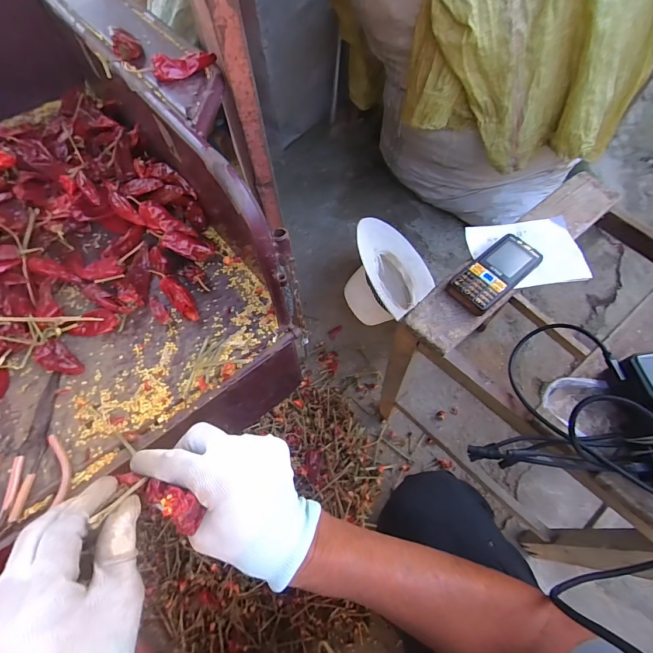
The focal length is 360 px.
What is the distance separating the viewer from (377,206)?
111.9 cm

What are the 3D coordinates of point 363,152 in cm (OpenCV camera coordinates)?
(13.2, -62.9, 128.6)

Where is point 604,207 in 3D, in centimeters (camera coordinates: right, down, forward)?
(39.5, -16.9, 50.5)

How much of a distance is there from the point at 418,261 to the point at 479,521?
0.73m

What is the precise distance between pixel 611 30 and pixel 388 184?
0.62 meters

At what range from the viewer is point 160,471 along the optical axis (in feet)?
0.83

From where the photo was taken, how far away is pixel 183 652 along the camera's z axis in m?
0.63

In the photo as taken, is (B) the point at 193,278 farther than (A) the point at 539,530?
No

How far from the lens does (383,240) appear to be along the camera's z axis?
88.1 centimetres

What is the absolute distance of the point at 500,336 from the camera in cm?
91.0

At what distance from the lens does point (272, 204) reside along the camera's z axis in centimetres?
55.3

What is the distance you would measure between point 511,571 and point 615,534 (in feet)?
0.74

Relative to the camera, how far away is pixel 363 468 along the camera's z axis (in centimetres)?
74.3

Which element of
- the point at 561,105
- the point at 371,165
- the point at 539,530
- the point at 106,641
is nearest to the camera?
the point at 106,641

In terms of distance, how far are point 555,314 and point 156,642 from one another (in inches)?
42.92

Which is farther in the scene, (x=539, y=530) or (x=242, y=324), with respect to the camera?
(x=539, y=530)

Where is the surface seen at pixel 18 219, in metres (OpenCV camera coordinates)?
(-0.436, -0.151, 0.505)

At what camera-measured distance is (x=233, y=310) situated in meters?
0.51

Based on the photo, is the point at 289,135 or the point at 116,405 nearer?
the point at 116,405

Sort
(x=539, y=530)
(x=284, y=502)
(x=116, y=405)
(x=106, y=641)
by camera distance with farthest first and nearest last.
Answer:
(x=539, y=530) → (x=116, y=405) → (x=284, y=502) → (x=106, y=641)

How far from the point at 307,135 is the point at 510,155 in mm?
797

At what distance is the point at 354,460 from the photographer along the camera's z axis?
0.74 metres

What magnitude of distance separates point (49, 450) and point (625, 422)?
64.1 centimetres
